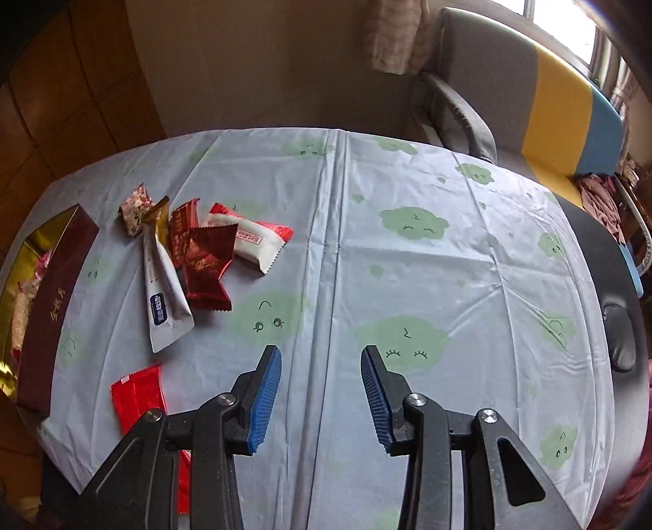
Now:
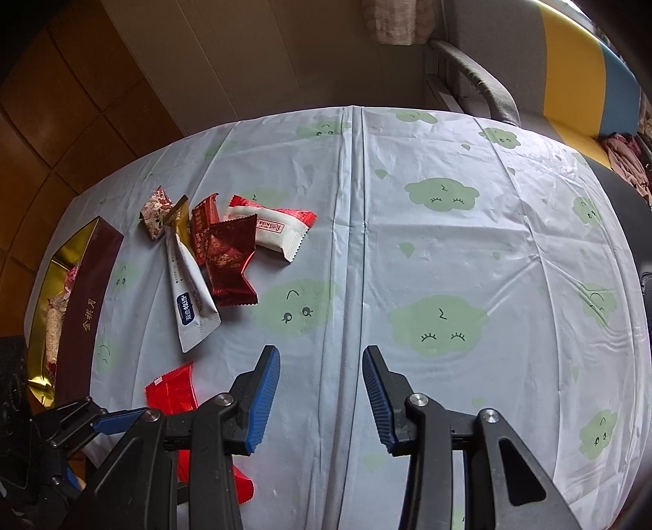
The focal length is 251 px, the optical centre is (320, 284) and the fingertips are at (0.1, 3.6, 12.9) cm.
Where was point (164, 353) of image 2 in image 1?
[133, 352]
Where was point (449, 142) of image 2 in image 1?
[425, 174]
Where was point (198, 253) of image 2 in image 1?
[175, 255]
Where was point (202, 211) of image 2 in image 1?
[183, 214]
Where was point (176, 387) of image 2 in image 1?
[144, 387]
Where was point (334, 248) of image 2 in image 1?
[308, 265]
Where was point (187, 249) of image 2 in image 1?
[164, 250]
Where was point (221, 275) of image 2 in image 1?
[197, 279]
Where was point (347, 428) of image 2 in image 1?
[314, 436]
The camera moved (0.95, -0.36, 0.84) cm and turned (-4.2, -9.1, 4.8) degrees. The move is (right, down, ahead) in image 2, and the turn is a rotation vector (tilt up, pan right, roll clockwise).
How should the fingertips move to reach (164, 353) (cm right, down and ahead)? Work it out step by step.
Match in image 1: (133, 352)
Lens distortion: too large to triangulate
Depth: about 18.5 cm
Right of the camera: about -13.8 cm
Down from the camera: about 6.1 cm
Offset = (right, down, depth) - fingertips = (-13.8, 6.1, 18.5) - (0.1, 3.6, 12.9) = (-13.9, 2.5, 5.6) cm
If I closed now, would that point be between the fingertips? no
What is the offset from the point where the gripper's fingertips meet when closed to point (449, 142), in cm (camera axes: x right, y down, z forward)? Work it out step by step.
Match in image 1: (425, 174)
Lens distortion: too large to triangulate
Depth: about 22.4 cm
Right of the camera: about 14.7 cm
Down from the camera: about -16.1 cm
Offset = (right, down, depth) - fingertips = (14.7, -16.1, 22.4) - (0.1, 3.6, 12.9) = (14.6, -19.7, 9.5) cm
If I closed now, would that point be between the fingertips? no
